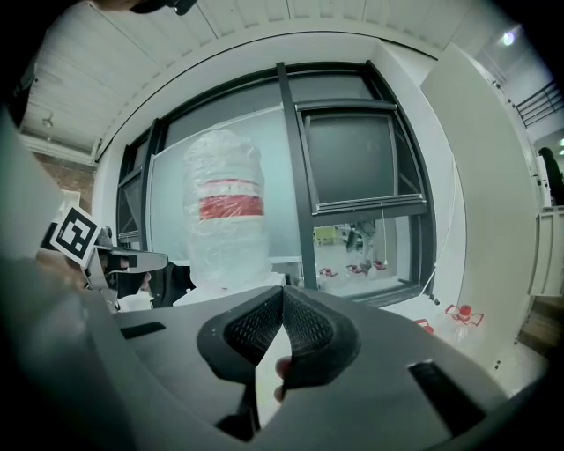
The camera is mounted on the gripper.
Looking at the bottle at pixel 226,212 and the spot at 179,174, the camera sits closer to the bottle at pixel 226,212.
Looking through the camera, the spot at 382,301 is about 0.73 metres away.
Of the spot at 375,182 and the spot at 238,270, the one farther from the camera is the spot at 375,182.
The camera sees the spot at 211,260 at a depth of 0.30 metres.
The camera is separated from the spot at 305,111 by 0.84 metres.
